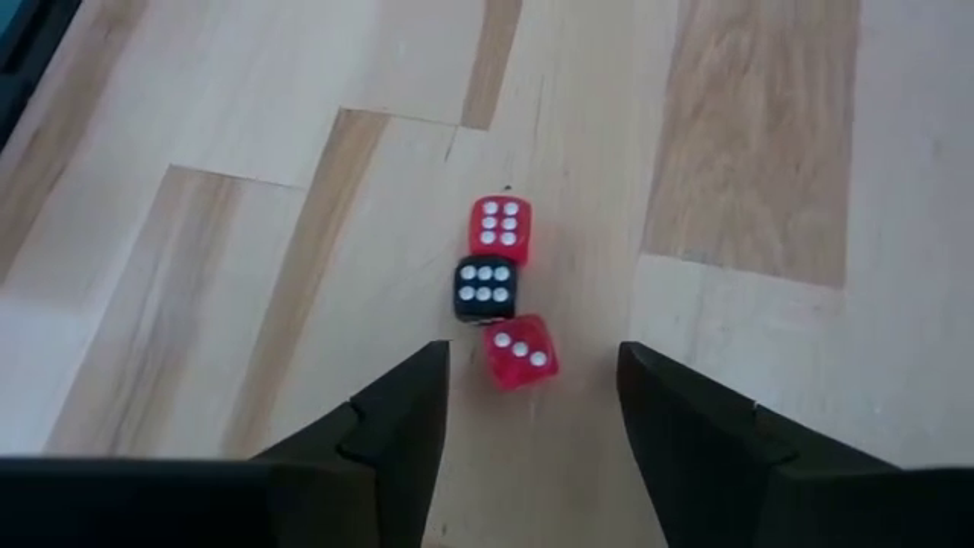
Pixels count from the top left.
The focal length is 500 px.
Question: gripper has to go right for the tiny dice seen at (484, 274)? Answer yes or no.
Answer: No

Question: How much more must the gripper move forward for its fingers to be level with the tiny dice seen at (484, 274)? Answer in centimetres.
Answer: Looks like 0.6 centimetres.

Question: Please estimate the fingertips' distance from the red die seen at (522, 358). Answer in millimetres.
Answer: Around 7 millimetres to the red die seen at (522, 358).

